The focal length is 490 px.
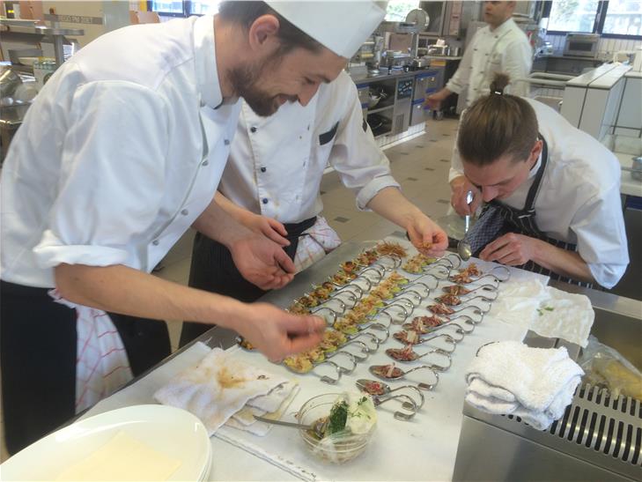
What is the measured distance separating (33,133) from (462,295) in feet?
3.63

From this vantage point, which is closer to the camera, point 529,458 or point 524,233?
point 529,458

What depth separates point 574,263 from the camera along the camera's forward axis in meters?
1.58

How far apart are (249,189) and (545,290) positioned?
3.01 ft

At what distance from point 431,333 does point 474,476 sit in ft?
1.46

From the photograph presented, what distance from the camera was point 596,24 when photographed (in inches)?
343

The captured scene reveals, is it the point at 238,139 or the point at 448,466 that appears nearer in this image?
the point at 448,466

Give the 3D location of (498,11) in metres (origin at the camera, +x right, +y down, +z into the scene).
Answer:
(1.58, -2.04, 4.37)

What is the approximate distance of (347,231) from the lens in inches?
161

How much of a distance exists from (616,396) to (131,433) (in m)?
0.82

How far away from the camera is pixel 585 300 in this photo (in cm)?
136

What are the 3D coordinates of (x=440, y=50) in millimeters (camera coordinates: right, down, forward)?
(2082, -3310, 8580)

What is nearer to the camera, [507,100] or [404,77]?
[507,100]

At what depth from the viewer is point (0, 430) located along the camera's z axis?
6.35 feet

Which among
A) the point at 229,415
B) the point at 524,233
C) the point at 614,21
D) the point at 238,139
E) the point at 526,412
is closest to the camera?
the point at 526,412

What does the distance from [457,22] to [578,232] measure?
8.28m

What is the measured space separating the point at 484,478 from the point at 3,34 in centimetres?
593

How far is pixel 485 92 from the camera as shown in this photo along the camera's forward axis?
442 centimetres

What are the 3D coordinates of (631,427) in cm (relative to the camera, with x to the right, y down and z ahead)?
(47, 28, 74)

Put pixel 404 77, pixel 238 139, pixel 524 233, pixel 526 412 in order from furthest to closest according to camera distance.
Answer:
pixel 404 77 → pixel 524 233 → pixel 238 139 → pixel 526 412

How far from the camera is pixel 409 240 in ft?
5.68

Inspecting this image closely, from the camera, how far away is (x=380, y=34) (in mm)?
6091

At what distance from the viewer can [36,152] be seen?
35.3 inches
